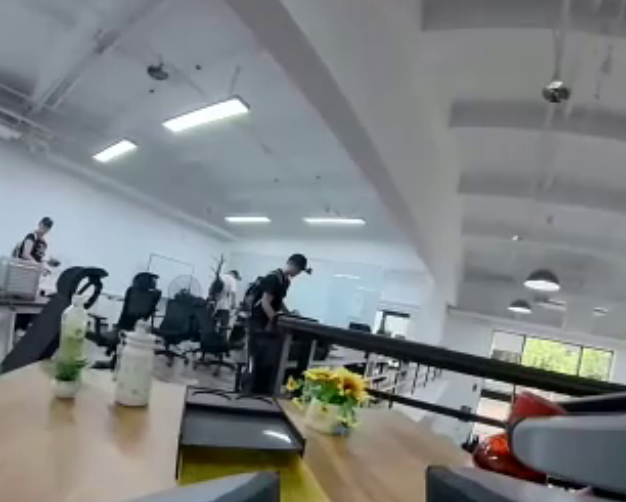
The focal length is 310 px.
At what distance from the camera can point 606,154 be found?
112.98 inches

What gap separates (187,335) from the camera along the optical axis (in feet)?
13.210

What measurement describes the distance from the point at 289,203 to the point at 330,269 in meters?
1.660

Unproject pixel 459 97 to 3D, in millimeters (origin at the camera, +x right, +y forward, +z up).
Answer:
(1530, 3131, 1753)

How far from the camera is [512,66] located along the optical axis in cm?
248.0

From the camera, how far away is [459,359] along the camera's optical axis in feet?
3.309

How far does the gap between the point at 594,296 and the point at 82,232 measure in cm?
931.6

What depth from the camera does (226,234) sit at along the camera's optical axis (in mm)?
6479

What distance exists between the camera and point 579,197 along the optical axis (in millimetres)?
3628

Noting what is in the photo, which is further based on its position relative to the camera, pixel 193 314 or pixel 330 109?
pixel 193 314

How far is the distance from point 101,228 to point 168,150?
67.84 inches

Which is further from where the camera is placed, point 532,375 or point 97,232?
point 97,232

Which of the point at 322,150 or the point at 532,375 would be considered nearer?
the point at 532,375

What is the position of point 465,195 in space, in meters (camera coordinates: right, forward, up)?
(2.353, 4.583, 0.949)

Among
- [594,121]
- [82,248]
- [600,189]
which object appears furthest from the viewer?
[82,248]

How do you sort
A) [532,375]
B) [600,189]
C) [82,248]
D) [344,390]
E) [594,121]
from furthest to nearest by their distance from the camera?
[82,248]
[600,189]
[594,121]
[532,375]
[344,390]

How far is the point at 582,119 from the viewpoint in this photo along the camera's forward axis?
267.4 centimetres

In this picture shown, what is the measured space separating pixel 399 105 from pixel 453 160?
2.296 metres

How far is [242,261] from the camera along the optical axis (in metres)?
6.491

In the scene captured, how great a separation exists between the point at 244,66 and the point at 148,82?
138.0cm

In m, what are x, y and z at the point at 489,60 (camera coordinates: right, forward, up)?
(1.566, 2.528, 1.878)

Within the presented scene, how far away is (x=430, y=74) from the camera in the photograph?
9.634ft

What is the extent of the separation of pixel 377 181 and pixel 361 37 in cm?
100.0
